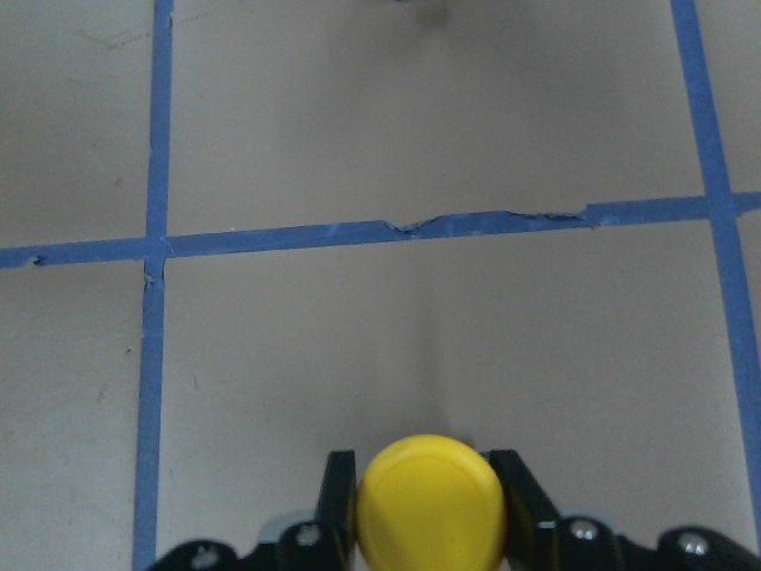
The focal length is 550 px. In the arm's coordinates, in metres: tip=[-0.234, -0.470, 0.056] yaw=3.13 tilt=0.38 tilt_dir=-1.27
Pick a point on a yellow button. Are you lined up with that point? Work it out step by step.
Yellow button: at (432, 514)
Where the gripper would land: (423, 484)
Error right in the image ≈ 0.003 m
Error up in the image ≈ -0.006 m
Image right, in the arm's axes = (cos(yaw), sin(yaw)) = (cos(3.13), sin(3.13)) = (-1.000, 0.012)
Image up, in the arm's axes = (-sin(yaw), cos(yaw)) = (-0.012, -1.000)
Move = error right · image right + error up · image up = 0.003 · (-1.000, 0.012) + (-0.006) · (-0.012, -1.000) = (-0.003, 0.006) m
New position = tip + move = (-0.234, -0.470) + (-0.003, 0.006) = (-0.237, -0.464) m
Distance to move = √((-0.003)² + 0.006²) = 0.007 m
Lined up (within 0.02 m)? 0.007 < 0.02, so yes
